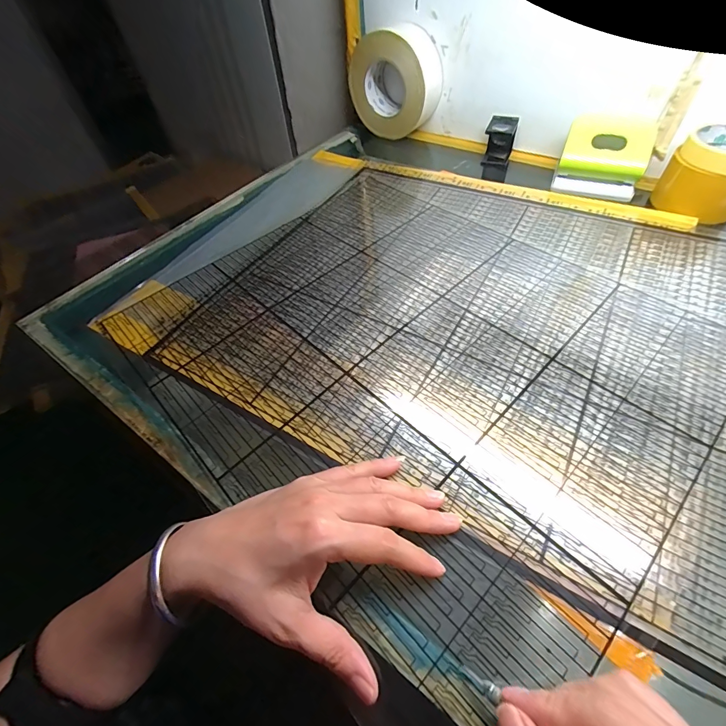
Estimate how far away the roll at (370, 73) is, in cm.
60.0
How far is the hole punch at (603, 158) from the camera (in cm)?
47.4
